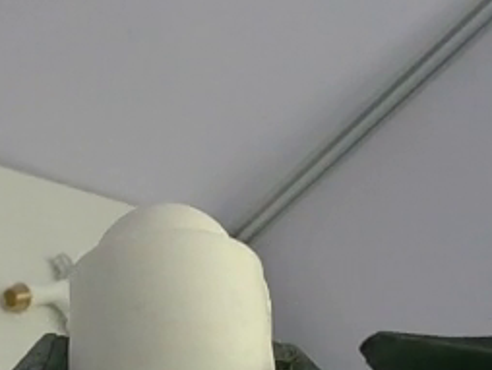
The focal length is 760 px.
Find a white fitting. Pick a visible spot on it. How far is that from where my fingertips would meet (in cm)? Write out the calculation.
Where the fingertips would meet: at (174, 357), depth ≈ 14.9 cm
White fitting: at (171, 336), depth ≈ 11.5 cm
Ahead = object depth - fingertip depth = 11.5 - 14.9 = -3.4 cm
Right of the fingertips ≈ 0.0 cm
Down from the fingertips ≈ -0.7 cm
Straight-line distance = √(ahead² + right² + down²) = √((-3.4)² + 0.0² + (-0.7)²) = 3.5 cm
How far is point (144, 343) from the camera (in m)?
0.116
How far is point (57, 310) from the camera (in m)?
0.708
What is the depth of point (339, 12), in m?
0.843
